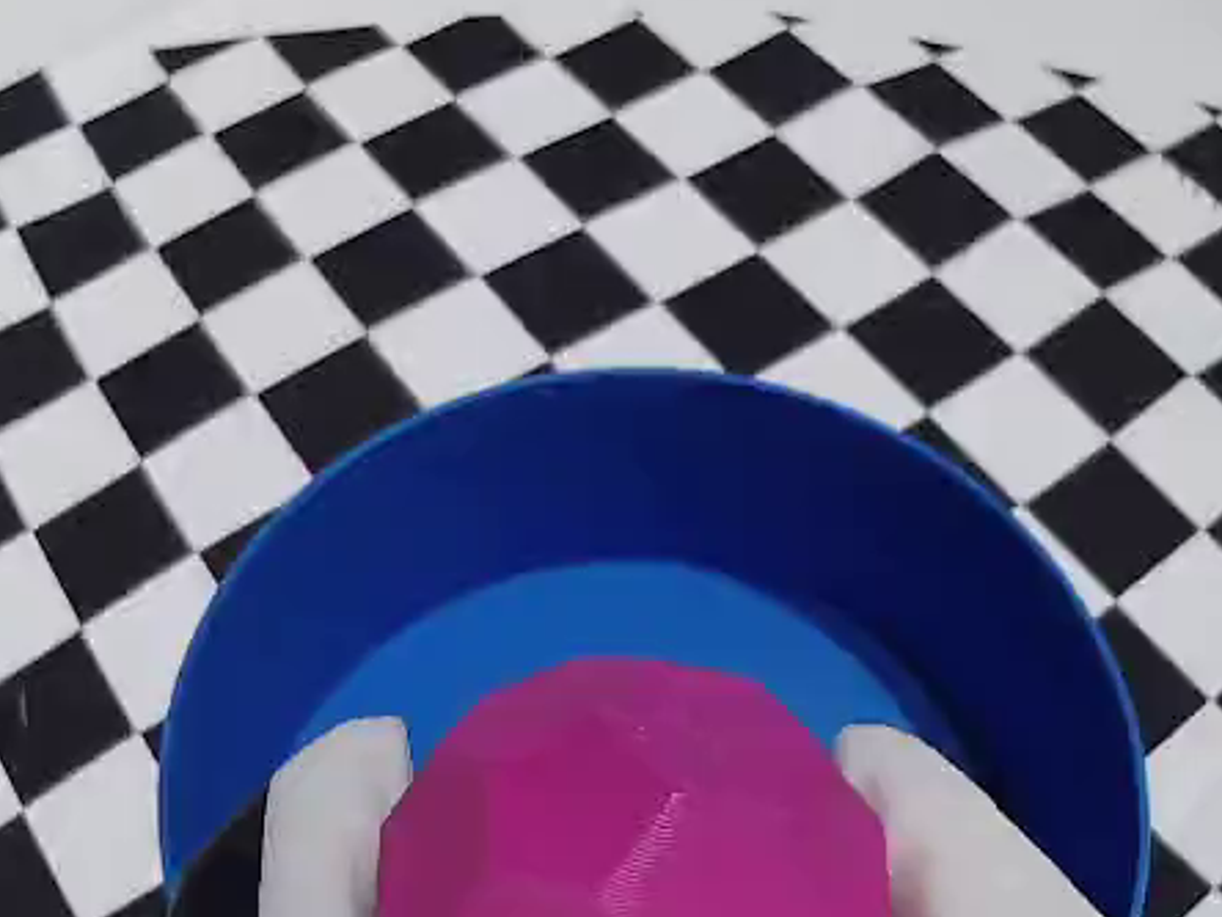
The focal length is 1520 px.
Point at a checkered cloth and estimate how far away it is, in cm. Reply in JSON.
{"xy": [48, 329], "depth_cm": 22.4}
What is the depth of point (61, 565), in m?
0.200
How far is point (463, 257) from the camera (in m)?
0.236
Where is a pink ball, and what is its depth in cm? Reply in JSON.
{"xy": [634, 912], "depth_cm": 8.3}
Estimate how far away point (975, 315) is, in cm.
23.5
